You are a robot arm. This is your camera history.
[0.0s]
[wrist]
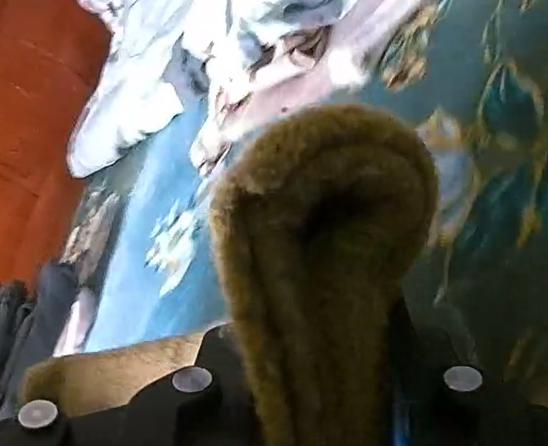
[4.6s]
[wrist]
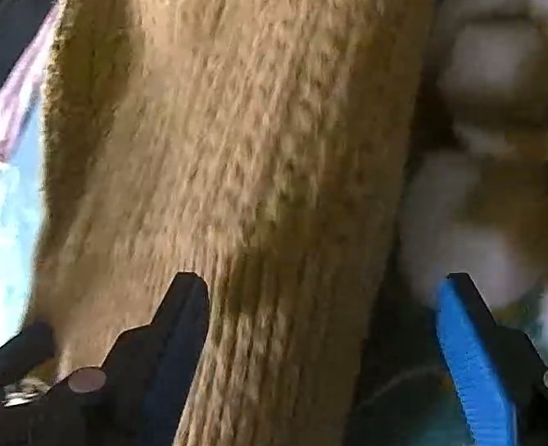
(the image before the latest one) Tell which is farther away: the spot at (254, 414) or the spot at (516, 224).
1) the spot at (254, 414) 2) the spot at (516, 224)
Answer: 2
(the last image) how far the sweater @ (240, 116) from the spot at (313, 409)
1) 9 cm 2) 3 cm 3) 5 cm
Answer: 1
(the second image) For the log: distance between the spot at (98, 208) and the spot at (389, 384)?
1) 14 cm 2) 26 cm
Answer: 1
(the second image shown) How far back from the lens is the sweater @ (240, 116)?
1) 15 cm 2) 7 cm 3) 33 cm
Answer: 1
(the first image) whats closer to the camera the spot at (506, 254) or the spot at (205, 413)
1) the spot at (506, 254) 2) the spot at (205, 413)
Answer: 2
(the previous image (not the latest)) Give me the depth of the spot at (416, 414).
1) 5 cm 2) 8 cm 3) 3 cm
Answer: 2
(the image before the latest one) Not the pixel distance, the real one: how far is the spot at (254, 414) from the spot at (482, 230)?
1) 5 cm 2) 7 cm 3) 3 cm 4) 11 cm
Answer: 4
